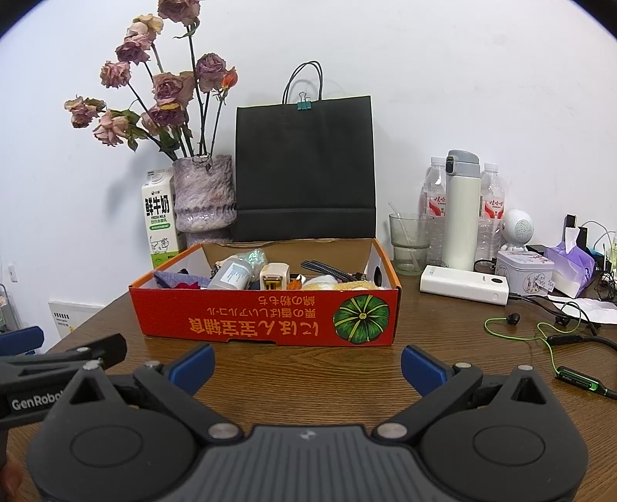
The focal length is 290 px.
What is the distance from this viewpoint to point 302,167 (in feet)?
1.586

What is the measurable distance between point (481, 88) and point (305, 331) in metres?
0.649

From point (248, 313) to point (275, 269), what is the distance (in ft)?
0.258

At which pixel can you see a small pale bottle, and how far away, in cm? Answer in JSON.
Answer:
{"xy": [231, 275], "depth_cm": 35.5}

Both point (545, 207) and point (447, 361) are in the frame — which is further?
point (545, 207)

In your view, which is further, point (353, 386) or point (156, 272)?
point (156, 272)

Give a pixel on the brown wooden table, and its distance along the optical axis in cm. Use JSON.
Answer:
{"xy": [308, 370], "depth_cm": 28.0}

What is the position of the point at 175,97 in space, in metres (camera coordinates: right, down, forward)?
(-0.223, -0.299, 0.369)

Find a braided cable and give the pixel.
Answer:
(328, 270)

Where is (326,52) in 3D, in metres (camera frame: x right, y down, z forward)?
(0.036, -0.491, 0.483)

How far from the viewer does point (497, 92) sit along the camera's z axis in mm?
452

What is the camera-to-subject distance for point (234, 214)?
0.559 metres

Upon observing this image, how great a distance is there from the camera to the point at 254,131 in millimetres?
472

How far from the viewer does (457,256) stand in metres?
0.461

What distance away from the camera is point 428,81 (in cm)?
47.8

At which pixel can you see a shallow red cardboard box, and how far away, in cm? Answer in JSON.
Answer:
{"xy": [246, 320], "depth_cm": 31.1}

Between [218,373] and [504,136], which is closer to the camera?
[218,373]

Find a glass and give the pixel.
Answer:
(409, 243)

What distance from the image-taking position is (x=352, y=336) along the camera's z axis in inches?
12.09

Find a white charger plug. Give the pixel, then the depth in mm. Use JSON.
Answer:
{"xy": [275, 277], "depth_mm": 349}

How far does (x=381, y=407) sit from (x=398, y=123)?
0.547 m

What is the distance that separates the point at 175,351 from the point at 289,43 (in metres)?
0.646

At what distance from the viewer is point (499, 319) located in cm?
33.9
